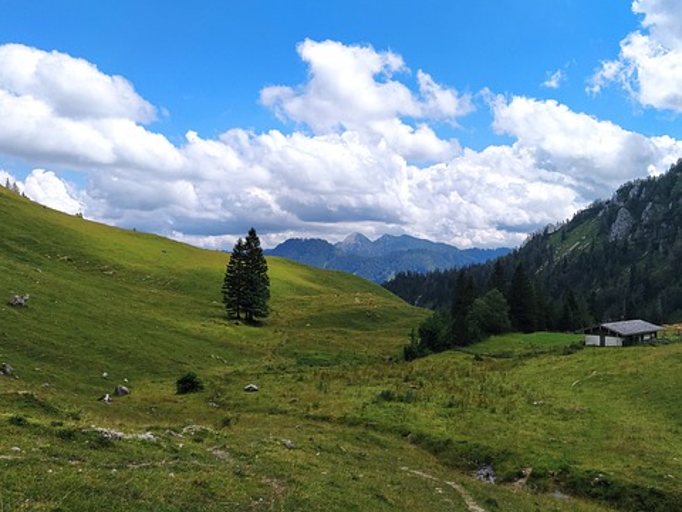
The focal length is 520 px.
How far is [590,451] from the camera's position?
32872 mm

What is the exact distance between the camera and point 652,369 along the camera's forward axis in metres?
51.1

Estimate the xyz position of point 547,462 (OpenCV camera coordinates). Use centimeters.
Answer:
(1282, 1281, 3129)

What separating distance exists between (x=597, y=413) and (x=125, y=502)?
38385 millimetres

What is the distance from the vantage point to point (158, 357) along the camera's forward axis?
2460 inches

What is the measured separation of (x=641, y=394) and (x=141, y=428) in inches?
1621

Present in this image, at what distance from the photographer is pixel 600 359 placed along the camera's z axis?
62.1 meters

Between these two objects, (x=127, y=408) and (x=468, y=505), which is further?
(x=127, y=408)

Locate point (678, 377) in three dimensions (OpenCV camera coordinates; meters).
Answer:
(31.43, 11.33, 46.06)

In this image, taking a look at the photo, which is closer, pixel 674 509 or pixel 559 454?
pixel 674 509

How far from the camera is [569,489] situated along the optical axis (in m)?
28.5

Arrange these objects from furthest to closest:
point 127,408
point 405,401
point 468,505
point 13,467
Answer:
point 405,401 > point 127,408 > point 468,505 > point 13,467

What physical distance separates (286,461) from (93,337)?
142ft

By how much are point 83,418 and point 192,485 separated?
1434 cm

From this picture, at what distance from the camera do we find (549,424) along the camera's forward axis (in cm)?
3898

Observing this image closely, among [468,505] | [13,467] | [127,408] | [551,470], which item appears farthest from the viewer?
[127,408]

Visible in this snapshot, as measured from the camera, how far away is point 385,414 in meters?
43.1

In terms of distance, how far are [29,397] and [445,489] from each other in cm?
2234

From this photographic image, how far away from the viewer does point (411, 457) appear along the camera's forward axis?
33666 mm

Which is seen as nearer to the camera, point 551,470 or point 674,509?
point 674,509

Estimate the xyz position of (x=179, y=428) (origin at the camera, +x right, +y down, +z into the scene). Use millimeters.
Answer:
(-8975, 9710, 30135)

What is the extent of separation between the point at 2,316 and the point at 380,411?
40155 millimetres

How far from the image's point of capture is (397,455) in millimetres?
33308
